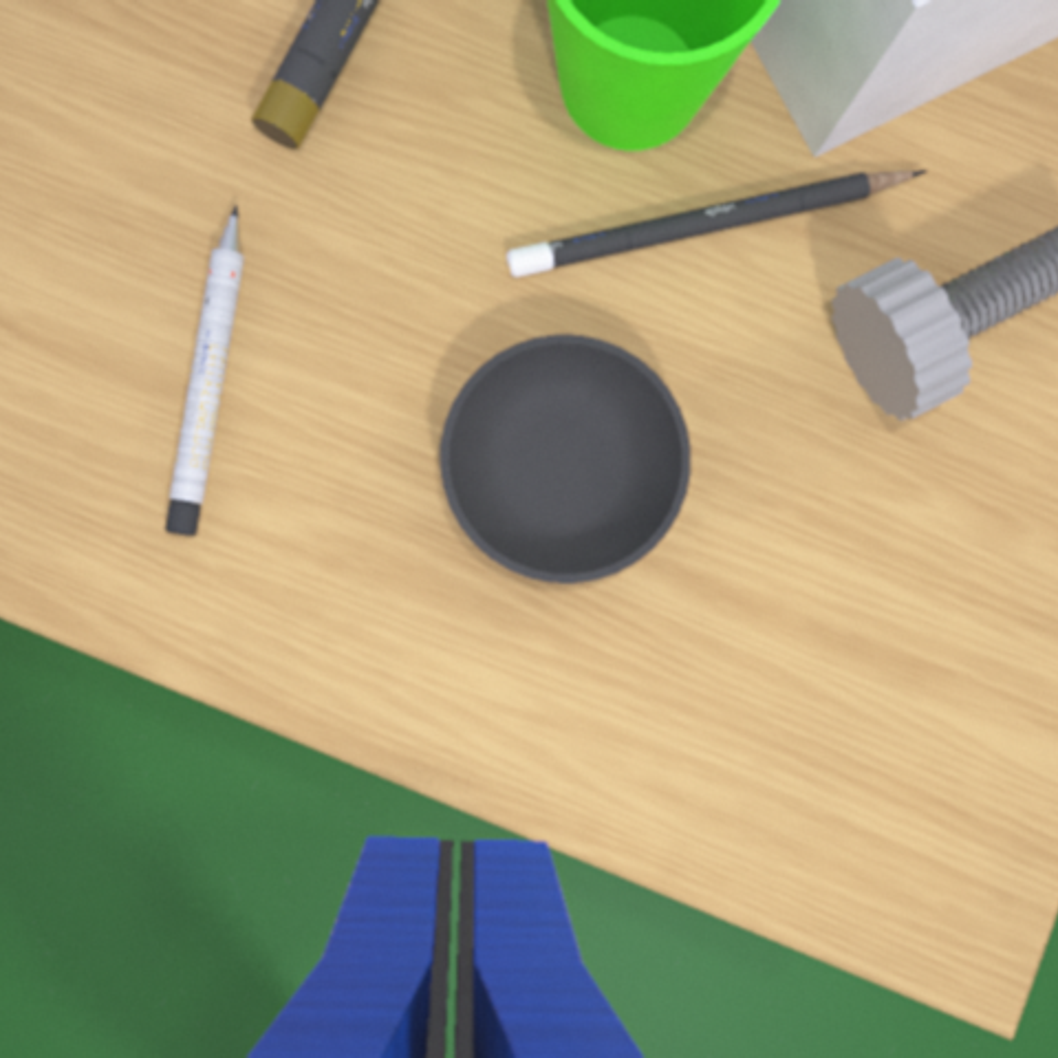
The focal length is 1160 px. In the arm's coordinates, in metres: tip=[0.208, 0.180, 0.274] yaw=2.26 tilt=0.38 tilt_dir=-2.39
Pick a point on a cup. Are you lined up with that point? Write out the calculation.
Cup: at (644, 84)
Where the gripper would land: (479, 713)
Offset right in the picture ≈ 0.040 m
Offset up in the picture ≈ 0.184 m
Picture right, in the arm's axes = (cos(yaw), sin(yaw)) = (cos(2.26), sin(2.26)) = (-0.636, 0.772)
Picture up, in the arm's axes = (-sin(yaw), cos(yaw)) = (-0.772, -0.636)
Move = offset right × picture right + offset up × picture up = 0.040 × (-0.636, 0.772) + 0.184 × (-0.772, -0.636) = (-0.167, -0.086) m
Goal = tip + move = (0.208, 0.180) + (-0.167, -0.086) = (0.041, 0.094) m
Distance to move = √((-0.167)² + (-0.086)²) = 0.188 m
Lined up (within 0.02 m)? 0.188 ≥ 0.02, so no
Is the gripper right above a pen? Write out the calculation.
Pen: at (206, 382)
Where the gripper would land: (479, 713)
Offset right in the picture ≈ -0.094 m
Offset up in the picture ≈ 0.105 m
Picture right, in the arm's axes = (cos(yaw), sin(yaw)) = (cos(2.26), sin(2.26)) = (-0.636, 0.772)
Picture up, in the arm's axes = (-sin(yaw), cos(yaw)) = (-0.772, -0.636)
Move = offset right × picture right + offset up × picture up = -0.094 × (-0.636, 0.772) + 0.105 × (-0.772, -0.636) = (-0.021, -0.139) m
Goal = tip + move = (0.208, 0.180) + (-0.021, -0.139) = (0.187, 0.041) m
Distance to move = √((-0.021)² + (-0.139)²) = 0.141 m
Lined up (within 0.02 m)? 0.141 ≥ 0.02, so no
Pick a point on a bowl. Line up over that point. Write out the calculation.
Bowl: at (565, 459)
Where the gripper would land: (479, 713)
Offset right in the picture ≈ 0.024 m
Offset up in the picture ≈ 0.085 m
Picture right, in the arm's axes = (cos(yaw), sin(yaw)) = (cos(2.26), sin(2.26)) = (-0.636, 0.772)
Picture up, in the arm's axes = (-sin(yaw), cos(yaw)) = (-0.772, -0.636)
Move = offset right × picture right + offset up × picture up = 0.024 × (-0.636, 0.772) + 0.085 × (-0.772, -0.636) = (-0.081, -0.036) m
Goal = tip + move = (0.208, 0.180) + (-0.081, -0.036) = (0.127, 0.144) m
Distance to move = √((-0.081)² + (-0.036)²) = 0.089 m
Lined up already (within 0.02 m)? 0.089 ≥ 0.02, so no
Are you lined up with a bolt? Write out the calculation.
Bolt: at (924, 329)
Where the gripper would land: (479, 713)
Offset right in the picture ≈ 0.128 m
Offset up in the picture ≈ 0.120 m
Picture right, in the arm's axes = (cos(yaw), sin(yaw)) = (cos(2.26), sin(2.26)) = (-0.636, 0.772)
Picture up, in the arm's axes = (-sin(yaw), cos(yaw)) = (-0.772, -0.636)
Move = offset right × picture right + offset up × picture up = 0.128 × (-0.636, 0.772) + 0.120 × (-0.772, -0.636) = (-0.174, 0.022) m
Goal = tip + move = (0.208, 0.180) + (-0.174, 0.022) = (0.034, 0.202) m
Distance to move = √((-0.174)² + 0.022²) = 0.175 m
Lined up (within 0.02 m)? 0.175 ≥ 0.02, so no
